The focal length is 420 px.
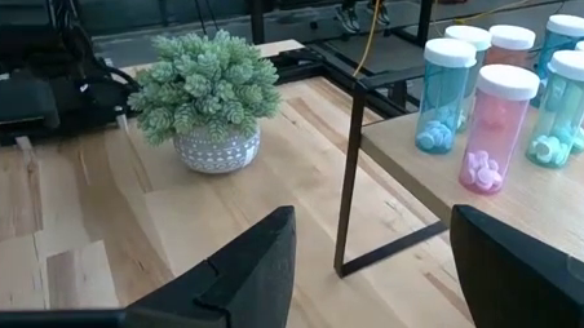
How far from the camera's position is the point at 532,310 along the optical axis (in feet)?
0.217

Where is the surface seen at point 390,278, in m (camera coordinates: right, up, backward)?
(0.084, -0.096, -0.348)

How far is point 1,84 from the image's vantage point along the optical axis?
11.41 inches

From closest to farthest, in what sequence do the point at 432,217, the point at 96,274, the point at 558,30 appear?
the point at 558,30, the point at 96,274, the point at 432,217

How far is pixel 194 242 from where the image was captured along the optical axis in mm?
391

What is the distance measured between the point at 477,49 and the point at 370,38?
117.47 inches

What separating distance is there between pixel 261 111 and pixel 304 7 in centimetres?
342.4

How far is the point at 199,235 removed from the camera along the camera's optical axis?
397 mm

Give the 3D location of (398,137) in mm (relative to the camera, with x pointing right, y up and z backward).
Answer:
(66, 16, -254)

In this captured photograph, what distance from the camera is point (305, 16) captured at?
357.5 centimetres

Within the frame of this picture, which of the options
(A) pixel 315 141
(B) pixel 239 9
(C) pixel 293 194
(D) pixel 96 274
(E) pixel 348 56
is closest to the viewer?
(D) pixel 96 274

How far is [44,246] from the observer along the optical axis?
394 mm

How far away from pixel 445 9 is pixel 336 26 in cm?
114.4

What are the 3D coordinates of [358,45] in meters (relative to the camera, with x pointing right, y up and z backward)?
(0.512, 0.903, -3.140)

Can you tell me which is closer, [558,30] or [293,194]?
[558,30]

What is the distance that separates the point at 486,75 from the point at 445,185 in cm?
6.3

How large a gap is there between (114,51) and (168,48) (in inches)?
118.88

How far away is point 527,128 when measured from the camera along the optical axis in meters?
0.260

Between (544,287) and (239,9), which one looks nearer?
(544,287)

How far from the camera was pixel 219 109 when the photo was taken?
40.1 centimetres

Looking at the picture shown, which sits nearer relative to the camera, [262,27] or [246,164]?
[246,164]

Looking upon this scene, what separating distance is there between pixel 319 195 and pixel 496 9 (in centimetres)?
410.7

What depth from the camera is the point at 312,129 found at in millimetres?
550
